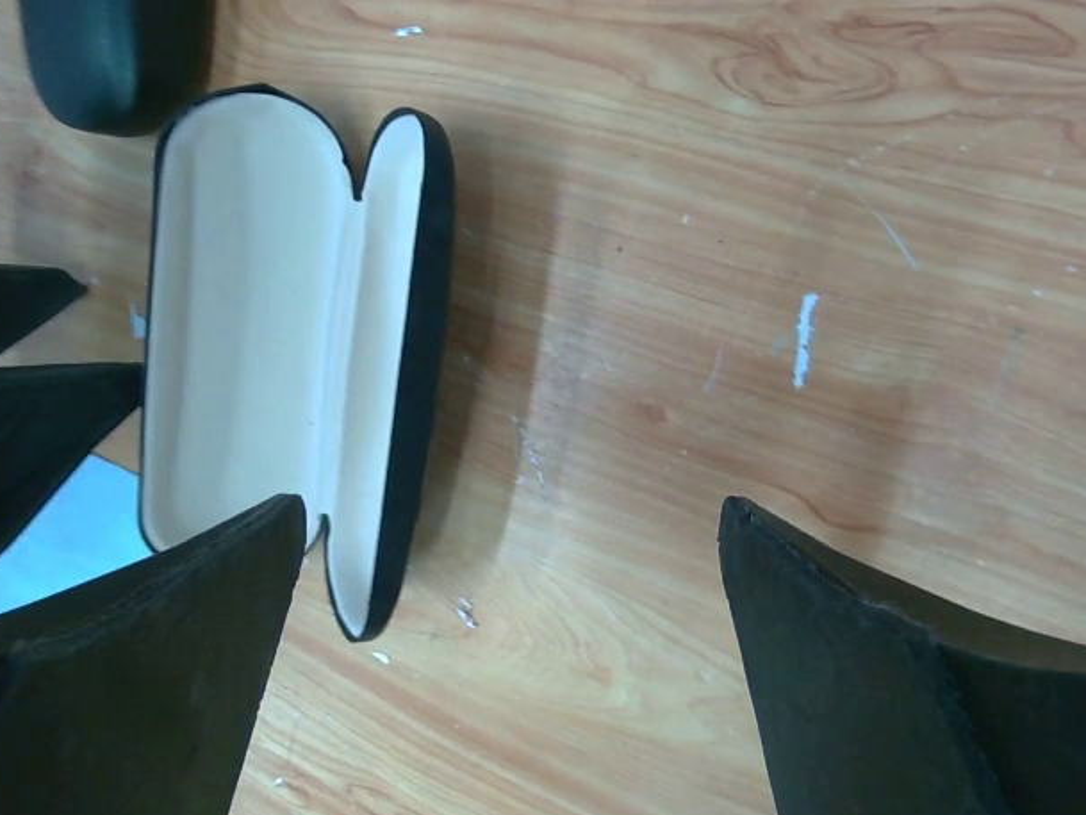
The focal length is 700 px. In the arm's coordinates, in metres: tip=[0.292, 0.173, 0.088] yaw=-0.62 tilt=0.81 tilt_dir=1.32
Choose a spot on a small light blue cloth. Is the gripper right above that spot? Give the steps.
Small light blue cloth: at (82, 535)
Spot straight below the gripper: (602, 457)
Error right in the image ≈ -0.242 m
Error up in the image ≈ -0.051 m
Image right, in the arm's axes = (cos(yaw), sin(yaw)) = (cos(-0.62), sin(-0.62)) = (0.814, -0.581)
Image up, in the arm's axes = (-sin(yaw), cos(yaw)) = (0.581, 0.814)
Move = error right × image right + error up × image up = -0.242 × (0.814, -0.581) + (-0.051) × (0.581, 0.814) = (-0.227, 0.099) m
New position = tip + move = (0.292, 0.173) + (-0.227, 0.099) = (0.065, 0.272) m
Length of the move = √((-0.227)² + 0.099²) = 0.248 m
Lined up (within 0.02 m)? 0.248 ≥ 0.02, so no
